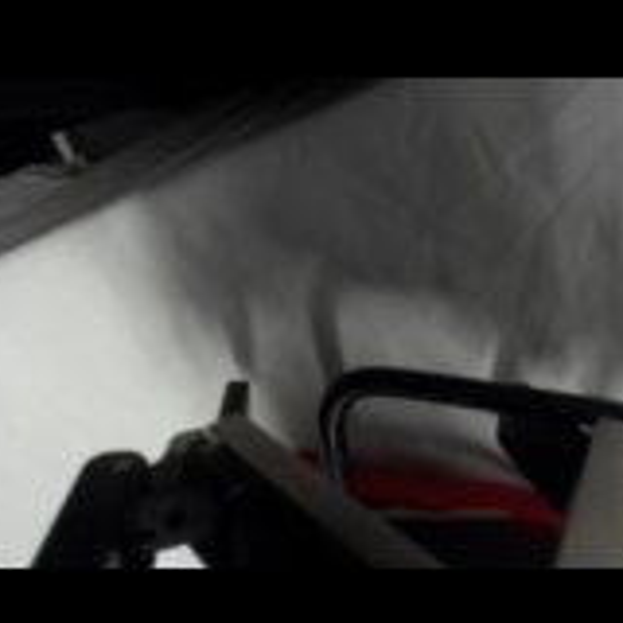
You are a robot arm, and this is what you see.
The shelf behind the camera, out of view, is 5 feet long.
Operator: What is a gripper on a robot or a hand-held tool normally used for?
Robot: It is used for grasping and holding objects.
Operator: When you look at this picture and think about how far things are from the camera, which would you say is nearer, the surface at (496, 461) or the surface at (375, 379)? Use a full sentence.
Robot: Comparing how far the surface at (496, 461) and the surface at (375, 379) are from the camera, the nearer is the surface at (375, 379).
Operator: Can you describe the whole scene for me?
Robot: This is a dim, blurry close-up of a pale surface, with shadows and faint creases across its upper part. Dark and grey mechanical parts show along the bottom, along with a curved black bar and something flat and red. A strip of dark grey material crosses the upper left corner.
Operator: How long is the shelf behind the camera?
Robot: 5 feet
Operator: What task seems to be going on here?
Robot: The task isn't clear from this view.
